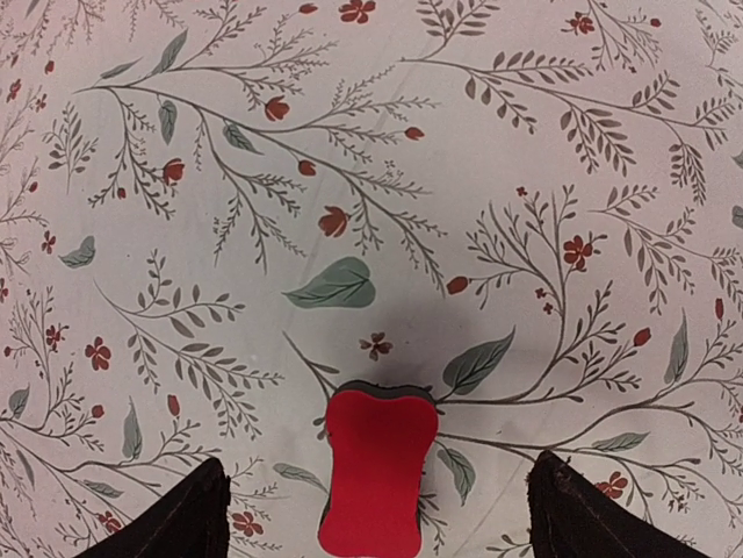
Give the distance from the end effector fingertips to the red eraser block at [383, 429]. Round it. Approx. 0.03 m
